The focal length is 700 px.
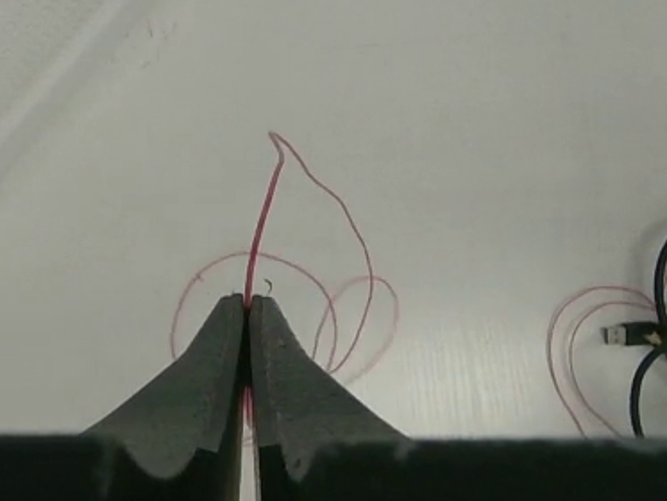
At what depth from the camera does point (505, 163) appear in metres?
0.546

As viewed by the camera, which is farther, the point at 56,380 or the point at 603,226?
the point at 603,226

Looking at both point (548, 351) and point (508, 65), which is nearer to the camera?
point (548, 351)

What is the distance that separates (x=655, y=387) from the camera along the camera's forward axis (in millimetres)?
521

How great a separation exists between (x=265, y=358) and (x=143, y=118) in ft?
1.550

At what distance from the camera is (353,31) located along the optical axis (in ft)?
1.843

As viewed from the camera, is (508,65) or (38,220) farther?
(508,65)

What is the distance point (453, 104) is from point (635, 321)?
0.676 feet

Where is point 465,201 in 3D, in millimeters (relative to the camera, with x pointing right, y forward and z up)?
(98, 539, 37)

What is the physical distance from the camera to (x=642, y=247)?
21.23 inches

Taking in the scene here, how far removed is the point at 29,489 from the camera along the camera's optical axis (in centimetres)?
3.1

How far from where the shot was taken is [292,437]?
0.076m

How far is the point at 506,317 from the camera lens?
524 mm

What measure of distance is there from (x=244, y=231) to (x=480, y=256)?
17.6 centimetres

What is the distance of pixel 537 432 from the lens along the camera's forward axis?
51.2cm

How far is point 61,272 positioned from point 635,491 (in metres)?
0.530

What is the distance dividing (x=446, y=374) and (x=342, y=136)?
0.633 feet

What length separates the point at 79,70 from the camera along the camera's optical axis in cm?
53.6

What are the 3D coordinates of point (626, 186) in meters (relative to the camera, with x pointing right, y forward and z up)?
(0.217, 0.547, 0.048)

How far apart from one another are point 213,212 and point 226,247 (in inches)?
1.16

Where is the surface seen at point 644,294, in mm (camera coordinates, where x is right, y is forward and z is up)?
(223, 533, -31)
